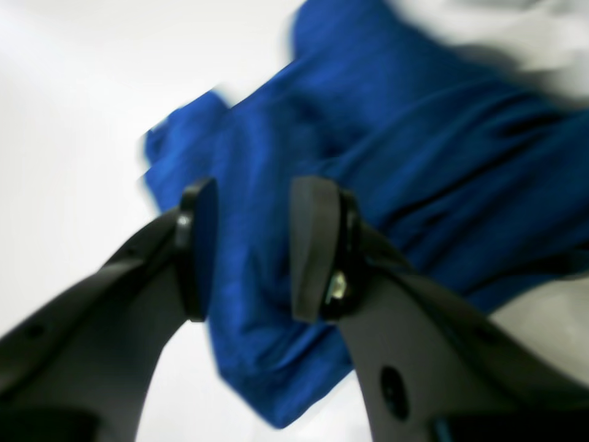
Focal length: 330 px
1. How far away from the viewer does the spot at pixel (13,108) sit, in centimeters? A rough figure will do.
Close to 30 cm.
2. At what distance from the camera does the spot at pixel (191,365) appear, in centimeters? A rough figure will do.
It's 21 cm away.
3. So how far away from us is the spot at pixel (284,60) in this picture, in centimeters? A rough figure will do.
Depth: 23 cm.
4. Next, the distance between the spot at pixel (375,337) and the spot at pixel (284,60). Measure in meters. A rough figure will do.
Looks like 0.20 m.
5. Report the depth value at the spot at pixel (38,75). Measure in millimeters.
300 mm.
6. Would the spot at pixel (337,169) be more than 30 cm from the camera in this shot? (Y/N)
N
